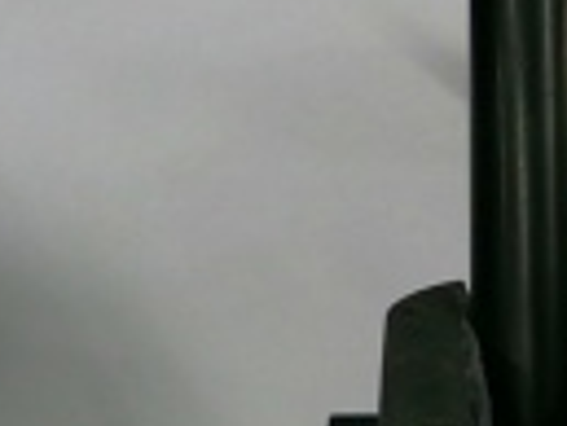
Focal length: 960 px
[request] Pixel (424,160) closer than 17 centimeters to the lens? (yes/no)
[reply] no
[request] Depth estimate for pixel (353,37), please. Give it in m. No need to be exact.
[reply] 0.40
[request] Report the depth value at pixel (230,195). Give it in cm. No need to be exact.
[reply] 32
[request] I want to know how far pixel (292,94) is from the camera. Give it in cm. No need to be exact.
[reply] 37
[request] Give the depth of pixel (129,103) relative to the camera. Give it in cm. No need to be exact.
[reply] 37
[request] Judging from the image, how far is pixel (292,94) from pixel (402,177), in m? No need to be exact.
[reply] 0.07
